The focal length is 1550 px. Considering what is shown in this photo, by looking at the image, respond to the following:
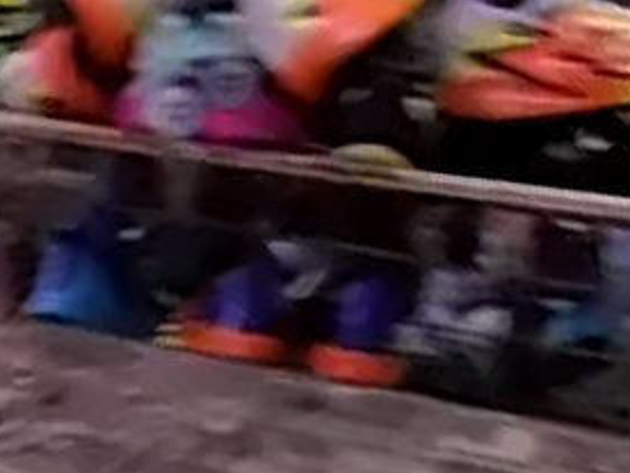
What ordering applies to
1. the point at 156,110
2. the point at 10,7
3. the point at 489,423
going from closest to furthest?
the point at 489,423
the point at 156,110
the point at 10,7

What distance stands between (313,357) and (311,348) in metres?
0.011

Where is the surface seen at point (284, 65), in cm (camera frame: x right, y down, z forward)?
(-2.5, -13.7, 124.3)

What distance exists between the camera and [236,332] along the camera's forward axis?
1341mm

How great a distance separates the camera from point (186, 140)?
131.2 cm

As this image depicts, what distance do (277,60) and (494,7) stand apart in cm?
18.5

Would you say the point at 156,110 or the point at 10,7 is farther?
the point at 10,7

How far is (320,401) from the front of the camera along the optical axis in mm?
1211

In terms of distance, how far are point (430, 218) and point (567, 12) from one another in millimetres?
353

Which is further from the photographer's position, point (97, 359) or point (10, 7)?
point (10, 7)

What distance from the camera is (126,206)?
1703mm

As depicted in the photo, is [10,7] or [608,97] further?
[10,7]

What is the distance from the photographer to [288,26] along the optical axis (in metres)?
1.234

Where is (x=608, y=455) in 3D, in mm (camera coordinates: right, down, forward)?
(214, 161, 1156)

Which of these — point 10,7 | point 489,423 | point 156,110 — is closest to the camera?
point 489,423

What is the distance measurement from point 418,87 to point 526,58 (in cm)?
8.7

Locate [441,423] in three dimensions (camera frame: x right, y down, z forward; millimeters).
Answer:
(95, 142, 1181)

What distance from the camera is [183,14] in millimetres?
1311

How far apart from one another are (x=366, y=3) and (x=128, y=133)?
232 millimetres

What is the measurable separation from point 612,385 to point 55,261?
55.0 centimetres

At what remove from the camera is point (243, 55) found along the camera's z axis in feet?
4.177

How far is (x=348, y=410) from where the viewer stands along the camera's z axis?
3.920 feet

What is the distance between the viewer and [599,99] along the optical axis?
4.105 ft
